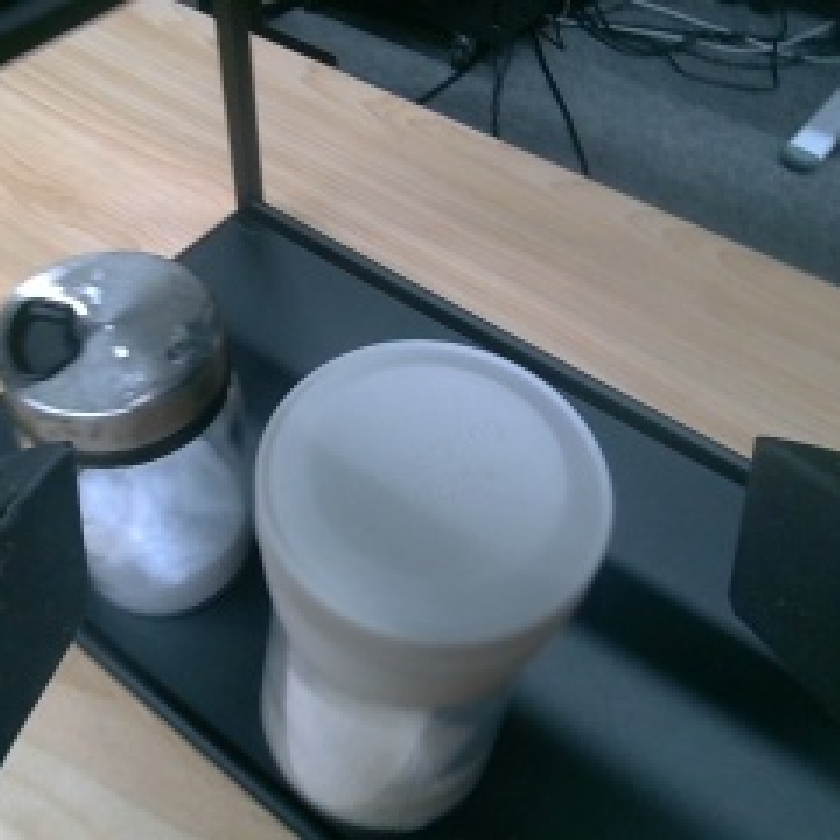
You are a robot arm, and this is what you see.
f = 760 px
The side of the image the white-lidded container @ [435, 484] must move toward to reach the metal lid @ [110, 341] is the left.
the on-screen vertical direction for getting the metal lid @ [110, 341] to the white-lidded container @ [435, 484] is down
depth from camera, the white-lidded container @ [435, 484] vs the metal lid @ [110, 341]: closer
